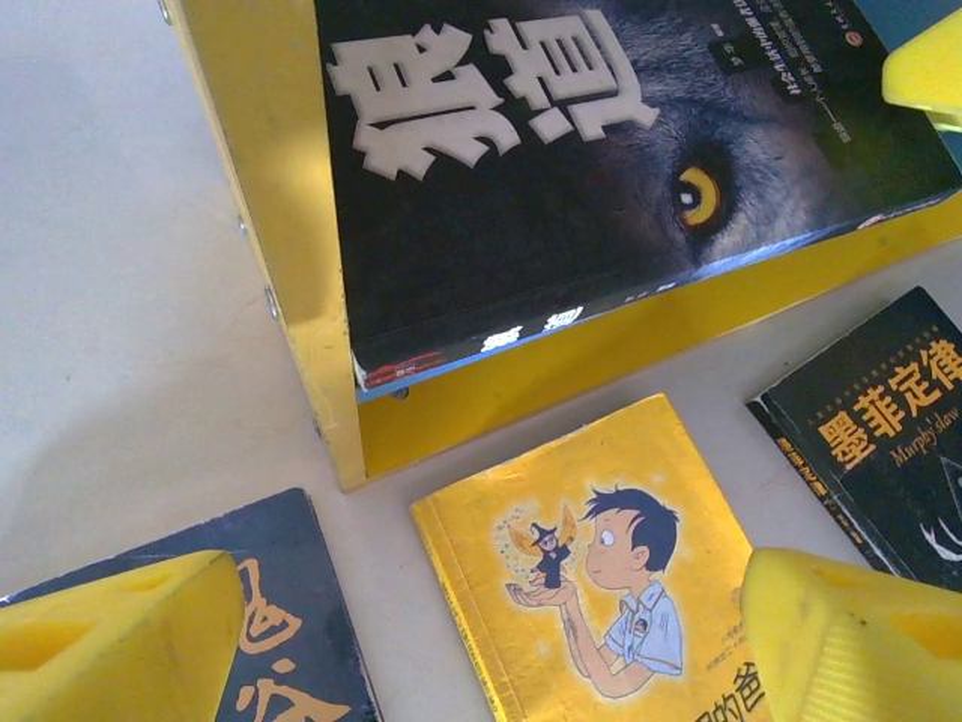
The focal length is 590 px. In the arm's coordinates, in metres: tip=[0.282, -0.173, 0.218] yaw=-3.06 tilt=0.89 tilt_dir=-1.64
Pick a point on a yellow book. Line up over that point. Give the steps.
Yellow book: pixel (589, 557)
Where the gripper would land: (413, 614)
Error right in the picture: about 0.082 m
Error up in the picture: about 0.025 m
Picture right, in the arm's axes = (cos(yaw), sin(yaw)) = (cos(-3.06), sin(-3.06)) = (-0.997, -0.082)
Picture up, in the arm's axes = (-sin(yaw), cos(yaw)) = (0.082, -0.997)
Move = error right * picture right + error up * picture up = 0.082 * (-0.997, -0.082) + 0.025 * (0.082, -0.997) = (-0.080, -0.032) m
New position = tip + move = (0.282, -0.173) + (-0.080, -0.032) = (0.202, -0.205) m
Length of the move = sqrt((-0.080)^2 + (-0.032)^2) = 0.086 m
Lined up to begin with (within 0.02 m)? 0.086 >= 0.02, so no
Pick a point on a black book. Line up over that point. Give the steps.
Black book: pixel (863, 420)
Where the gripper would land: (413, 614)
Error right in the picture: about 0.249 m
Error up in the picture: about 0.099 m
Picture right, in the arm's axes = (cos(yaw), sin(yaw)) = (cos(-3.06), sin(-3.06)) = (-0.997, -0.082)
Picture up, in the arm's axes = (-sin(yaw), cos(yaw)) = (0.082, -0.997)
Move = error right * picture right + error up * picture up = 0.249 * (-0.997, -0.082) + 0.099 * (0.082, -0.997) = (-0.240, -0.119) m
New position = tip + move = (0.282, -0.173) + (-0.240, -0.119) = (0.042, -0.292) m
Length of the move = sqrt((-0.240)^2 + (-0.119)^2) = 0.268 m
Lined up to begin with (within 0.02 m)? 0.268 >= 0.02, so no
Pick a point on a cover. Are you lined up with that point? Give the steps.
Cover: pixel (298, 668)
Where the gripper would land: (413, 614)
Error right in the picture: about -0.048 m
Error up in the picture: about -0.021 m
Picture right, in the arm's axes = (cos(yaw), sin(yaw)) = (cos(-3.06), sin(-3.06)) = (-0.997, -0.082)
Picture up, in the arm's axes = (-sin(yaw), cos(yaw)) = (0.082, -0.997)
Move = error right * picture right + error up * picture up = -0.048 * (-0.997, -0.082) + (-0.021) * (0.082, -0.997) = (0.046, 0.025) m
New position = tip + move = (0.282, -0.173) + (0.046, 0.025) = (0.328, -0.148) m
Length of the move = sqrt(0.046^2 + 0.025^2) = 0.052 m
Lined up (within 0.02 m)? 0.052 >= 0.02, so no
